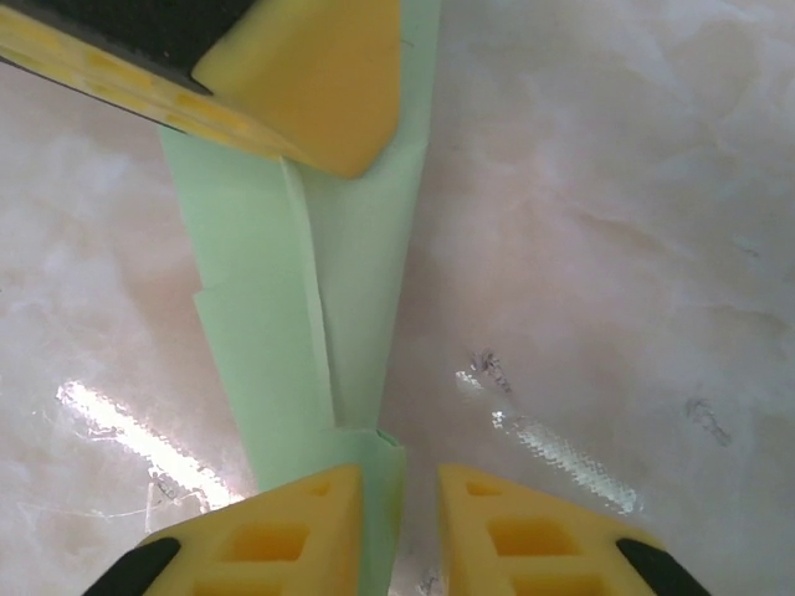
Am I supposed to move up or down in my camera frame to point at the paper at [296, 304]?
up

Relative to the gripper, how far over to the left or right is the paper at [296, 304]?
left by 2.4 cm

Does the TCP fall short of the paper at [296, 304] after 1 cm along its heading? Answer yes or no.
yes

